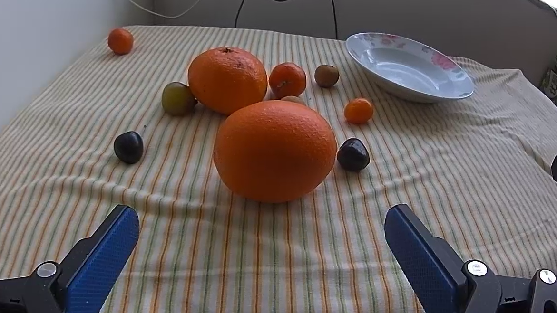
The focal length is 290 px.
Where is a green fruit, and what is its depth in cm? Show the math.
Pixel: (177, 100)
Edge pixels: (161, 99), (195, 99)
Apparent size = 195 − 161 = 34 px
True size ≈ 3.2 cm
Distance = focal length × true size ÷ apparent size = 290 × 3.2 ÷ 34 = 27.3 cm
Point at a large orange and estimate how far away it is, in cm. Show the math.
Pixel: (274, 150)
Edge pixels: (215, 139), (333, 163)
Apparent size = √((333 − 215)² + (163 − 139)²) = 120 px
True size ≈ 7.1 cm
Distance = focal length × true size ÷ apparent size = 290 × 7.1 ÷ 120 = 17.2 cm
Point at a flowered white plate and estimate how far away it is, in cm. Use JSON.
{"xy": [406, 68], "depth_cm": 36.7}
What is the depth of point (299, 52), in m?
0.39
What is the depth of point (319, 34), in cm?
63.2
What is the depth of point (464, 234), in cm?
16.5
